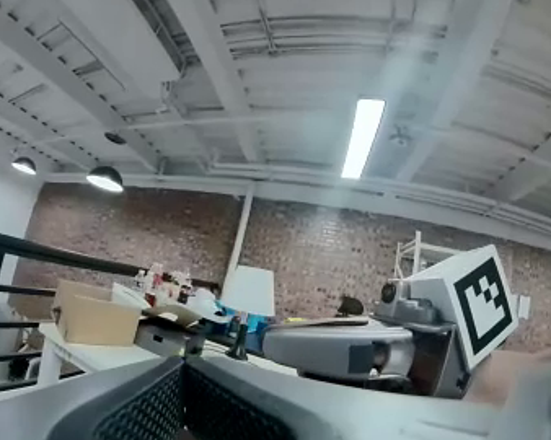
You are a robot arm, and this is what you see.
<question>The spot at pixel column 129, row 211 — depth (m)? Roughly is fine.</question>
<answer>I'd say 4.05 m.</answer>
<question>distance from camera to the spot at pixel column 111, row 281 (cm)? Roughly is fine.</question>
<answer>I'd estimate 364 cm.</answer>
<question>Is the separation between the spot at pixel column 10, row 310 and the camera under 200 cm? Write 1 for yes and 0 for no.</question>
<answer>0</answer>
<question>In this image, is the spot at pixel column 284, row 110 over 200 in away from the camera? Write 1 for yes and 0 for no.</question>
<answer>0</answer>
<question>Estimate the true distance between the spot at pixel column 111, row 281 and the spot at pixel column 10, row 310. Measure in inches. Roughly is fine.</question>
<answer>It's about 137 in.</answer>
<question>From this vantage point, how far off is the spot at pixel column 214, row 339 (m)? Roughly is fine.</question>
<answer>Maybe 1.14 m.</answer>
